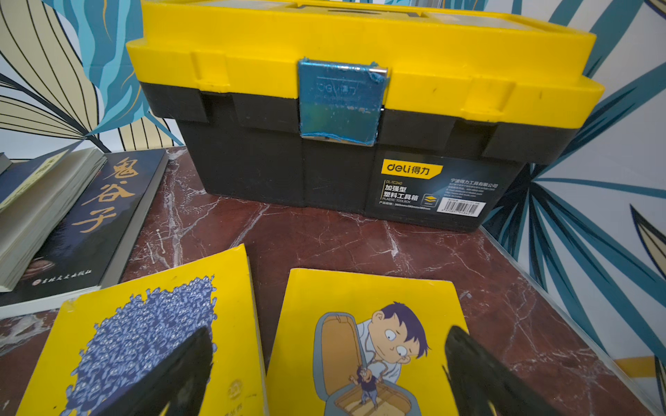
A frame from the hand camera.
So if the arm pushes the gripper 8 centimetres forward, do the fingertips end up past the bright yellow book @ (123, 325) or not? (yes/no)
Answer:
Yes.
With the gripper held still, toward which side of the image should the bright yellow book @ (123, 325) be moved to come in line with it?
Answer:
Right.
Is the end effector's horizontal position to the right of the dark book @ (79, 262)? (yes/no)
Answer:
Yes.
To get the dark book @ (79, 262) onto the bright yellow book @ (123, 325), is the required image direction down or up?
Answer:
Down.
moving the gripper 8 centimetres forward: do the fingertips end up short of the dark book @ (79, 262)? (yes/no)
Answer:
Yes.
